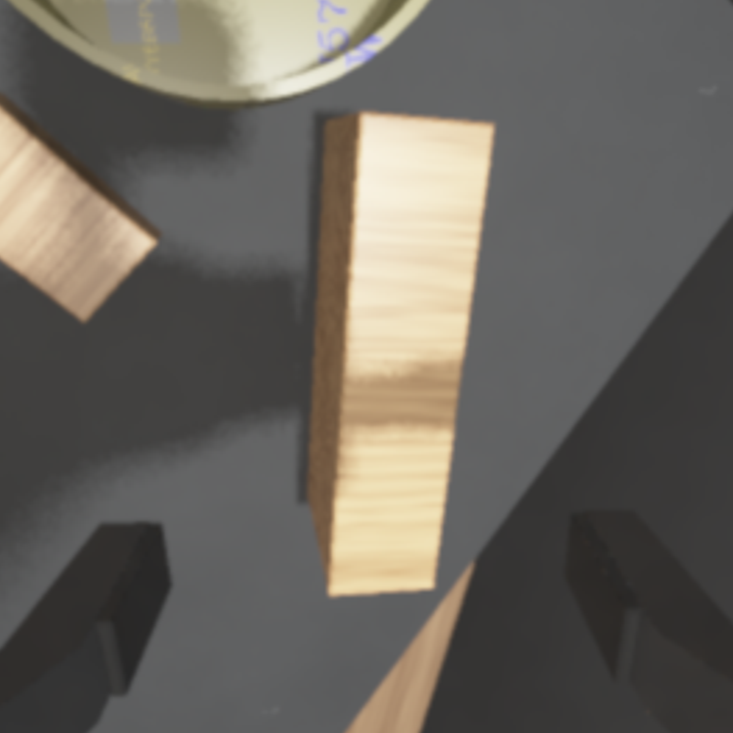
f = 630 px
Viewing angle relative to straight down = 22 deg
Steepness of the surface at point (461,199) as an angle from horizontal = 0 deg
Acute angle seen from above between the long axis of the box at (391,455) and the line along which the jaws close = 84 deg
